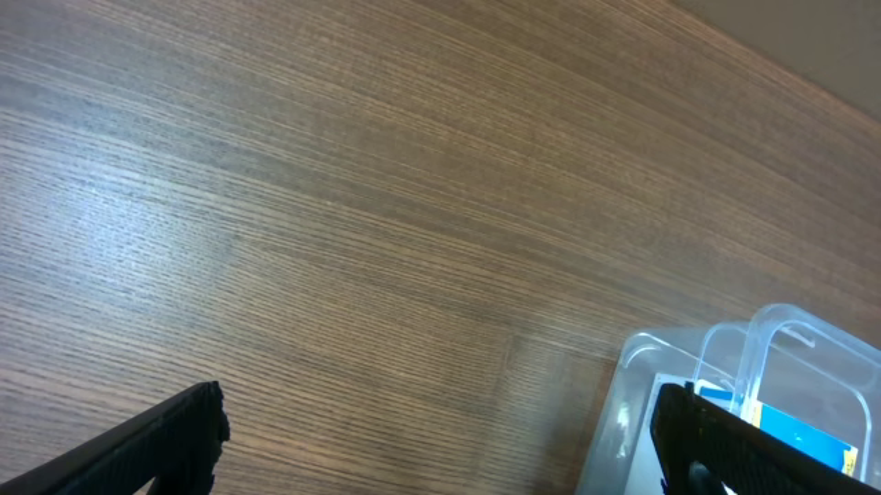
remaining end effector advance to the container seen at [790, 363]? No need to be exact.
0.10 m
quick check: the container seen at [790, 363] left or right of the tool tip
right
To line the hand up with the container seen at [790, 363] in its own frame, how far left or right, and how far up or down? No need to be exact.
right by 0.18 m; down by 0.08 m
